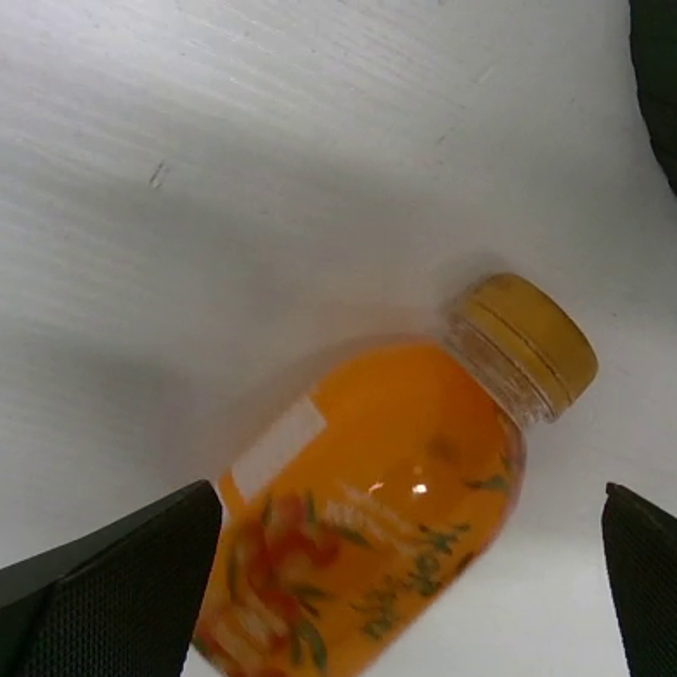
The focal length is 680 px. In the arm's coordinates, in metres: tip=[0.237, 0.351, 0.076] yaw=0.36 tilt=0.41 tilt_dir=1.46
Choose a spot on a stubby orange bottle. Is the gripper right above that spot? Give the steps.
Stubby orange bottle: pixel (378, 520)
Going straight down, the gripper lands at: (408, 496)
Error right in the image ≈ -0.007 m
Error up in the image ≈ -0.005 m
Image right, in the arm's axes = (cos(yaw), sin(yaw)) = (cos(0.36), sin(0.36)) = (0.936, 0.352)
Image up, in the arm's axes = (-sin(yaw), cos(yaw)) = (-0.352, 0.936)
Move = error right * image right + error up * image up = -0.007 * (0.936, 0.352) + (-0.005) * (-0.352, 0.936) = (-0.005, -0.007) m
Target = tip + move = (0.237, 0.351) + (-0.005, -0.007) = (0.232, 0.344) m
Length of the move = sqrt((-0.005)^2 + (-0.007)^2) = 0.009 m
Lined up (within 0.02 m)? 0.009 < 0.02, so yes
